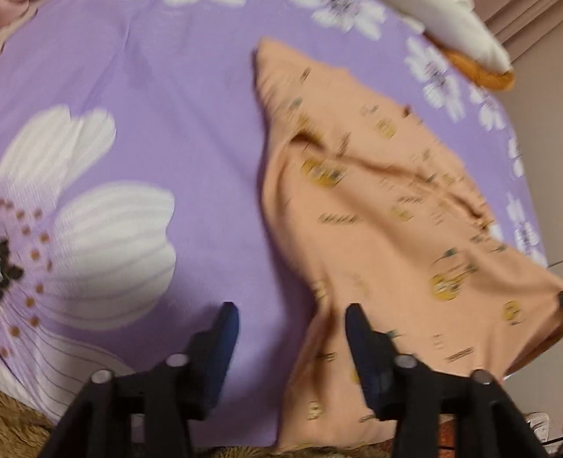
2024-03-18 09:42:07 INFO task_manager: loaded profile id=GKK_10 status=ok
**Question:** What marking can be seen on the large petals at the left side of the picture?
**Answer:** The white petals have thin lines running along them.

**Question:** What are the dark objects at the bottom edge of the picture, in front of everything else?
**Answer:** Black gripper fingers

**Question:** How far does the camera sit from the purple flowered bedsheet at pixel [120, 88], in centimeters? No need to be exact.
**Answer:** 16

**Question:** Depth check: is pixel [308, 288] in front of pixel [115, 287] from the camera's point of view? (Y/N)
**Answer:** N.

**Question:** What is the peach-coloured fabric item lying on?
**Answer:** A purple bedsheet

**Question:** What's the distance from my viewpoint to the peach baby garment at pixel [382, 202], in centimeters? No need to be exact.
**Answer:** 21

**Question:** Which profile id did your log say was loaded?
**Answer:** GKK_10

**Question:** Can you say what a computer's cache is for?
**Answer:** A cache keeps often-used data close at hand so it can be fetched faster.

